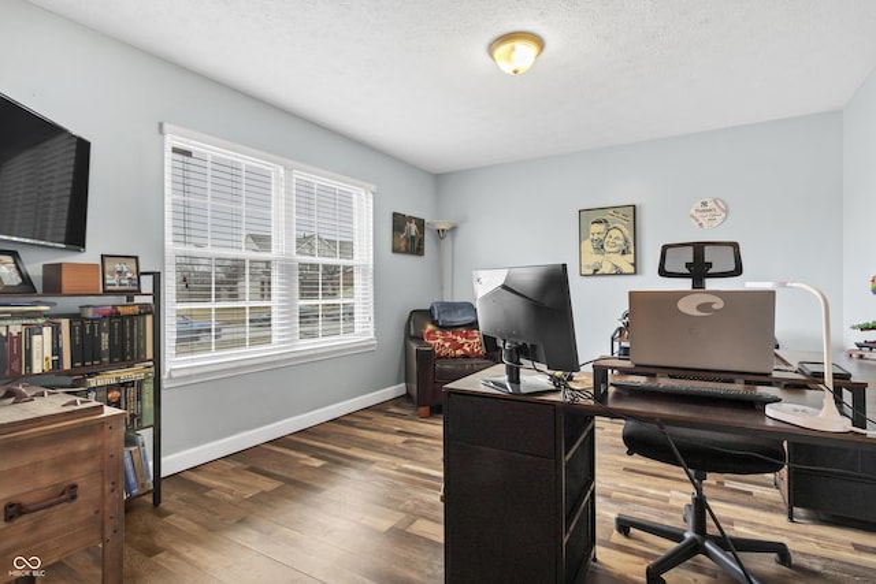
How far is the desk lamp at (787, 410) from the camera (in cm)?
114.7
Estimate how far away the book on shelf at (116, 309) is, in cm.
219.5
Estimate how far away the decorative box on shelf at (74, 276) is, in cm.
202.0
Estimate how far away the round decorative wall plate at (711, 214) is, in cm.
393.8
